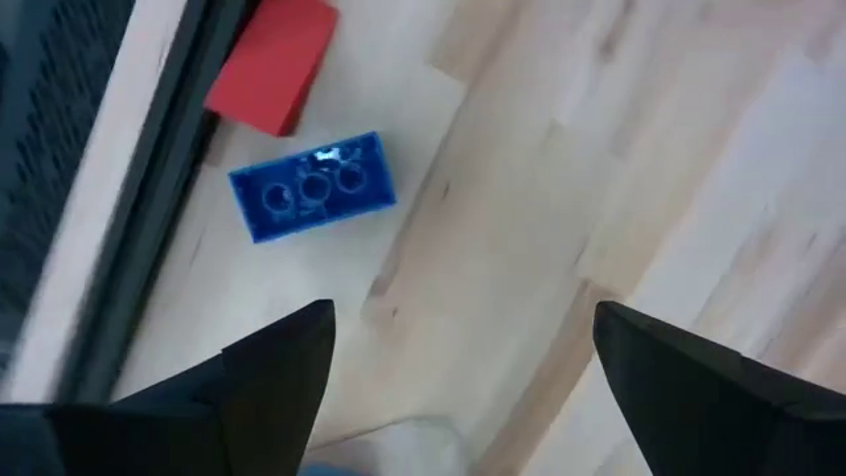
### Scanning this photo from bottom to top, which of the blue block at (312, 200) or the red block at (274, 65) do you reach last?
The red block

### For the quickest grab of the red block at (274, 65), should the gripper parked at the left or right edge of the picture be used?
Left

